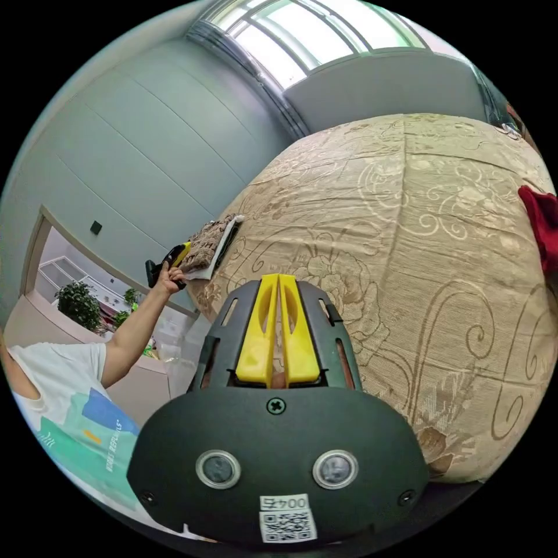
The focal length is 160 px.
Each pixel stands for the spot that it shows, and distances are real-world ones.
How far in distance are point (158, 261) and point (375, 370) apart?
1.936m

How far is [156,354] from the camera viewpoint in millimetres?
2155

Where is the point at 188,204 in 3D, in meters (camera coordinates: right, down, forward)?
(-0.997, -0.862, 1.496)

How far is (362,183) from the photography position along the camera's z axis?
0.456 m

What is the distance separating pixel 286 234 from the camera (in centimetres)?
55.2

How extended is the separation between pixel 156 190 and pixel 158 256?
0.700m

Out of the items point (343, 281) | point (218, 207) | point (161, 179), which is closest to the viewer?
point (343, 281)

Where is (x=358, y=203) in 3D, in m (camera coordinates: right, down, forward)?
(0.236, -0.242, 0.421)

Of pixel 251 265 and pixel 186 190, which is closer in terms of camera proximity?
pixel 251 265

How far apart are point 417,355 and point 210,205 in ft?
6.763

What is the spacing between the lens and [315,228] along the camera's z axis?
480 millimetres

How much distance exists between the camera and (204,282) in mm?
723

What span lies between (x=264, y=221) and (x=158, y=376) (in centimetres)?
240.9

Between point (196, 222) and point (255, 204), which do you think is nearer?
point (255, 204)

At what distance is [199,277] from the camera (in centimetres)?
71.7

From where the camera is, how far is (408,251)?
0.276m

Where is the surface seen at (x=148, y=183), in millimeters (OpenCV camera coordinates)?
(-1322, -1010, 1125)

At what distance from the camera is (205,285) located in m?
0.704

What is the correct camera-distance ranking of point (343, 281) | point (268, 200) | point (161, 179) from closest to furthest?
point (343, 281) → point (268, 200) → point (161, 179)

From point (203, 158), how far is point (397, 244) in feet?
6.764

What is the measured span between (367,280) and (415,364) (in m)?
0.184

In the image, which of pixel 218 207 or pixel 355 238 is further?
pixel 218 207

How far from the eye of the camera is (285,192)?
29.29 inches
